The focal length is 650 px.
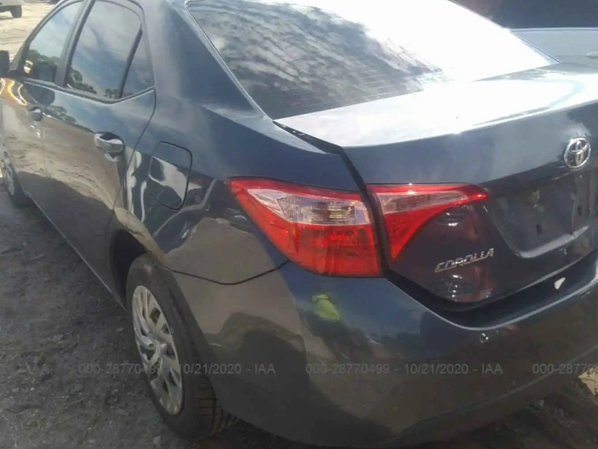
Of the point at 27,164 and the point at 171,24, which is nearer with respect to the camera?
the point at 171,24

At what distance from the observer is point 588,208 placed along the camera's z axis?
84.5 inches

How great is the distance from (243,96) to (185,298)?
28.1 inches

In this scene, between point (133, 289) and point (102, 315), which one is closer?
point (133, 289)

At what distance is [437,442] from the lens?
2475mm

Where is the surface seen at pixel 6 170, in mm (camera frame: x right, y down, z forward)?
(-2296, -426, 5056)

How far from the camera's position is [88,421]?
2.78 metres

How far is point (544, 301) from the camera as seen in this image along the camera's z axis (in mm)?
2005

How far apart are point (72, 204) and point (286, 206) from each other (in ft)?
6.01

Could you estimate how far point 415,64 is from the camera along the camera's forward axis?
8.13 feet

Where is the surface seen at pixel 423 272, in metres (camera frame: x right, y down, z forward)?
(0.35, 0.13, 1.80)

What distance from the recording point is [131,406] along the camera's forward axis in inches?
112

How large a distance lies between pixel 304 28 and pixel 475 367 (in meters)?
1.45

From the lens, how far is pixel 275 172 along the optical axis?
1845 millimetres

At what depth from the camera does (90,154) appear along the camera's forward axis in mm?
2874

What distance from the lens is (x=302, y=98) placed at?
2187 mm

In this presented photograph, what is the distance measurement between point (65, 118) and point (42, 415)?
54.7 inches

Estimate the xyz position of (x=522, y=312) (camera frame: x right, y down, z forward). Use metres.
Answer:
(0.67, 0.26, 1.95)

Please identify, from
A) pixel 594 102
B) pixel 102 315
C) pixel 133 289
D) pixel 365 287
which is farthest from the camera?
pixel 102 315

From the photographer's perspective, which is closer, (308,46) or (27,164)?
(308,46)

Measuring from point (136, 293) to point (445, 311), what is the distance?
4.43 feet

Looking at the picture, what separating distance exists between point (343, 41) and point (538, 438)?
1.72 meters

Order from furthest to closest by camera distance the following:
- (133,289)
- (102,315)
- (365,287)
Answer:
(102,315) > (133,289) > (365,287)
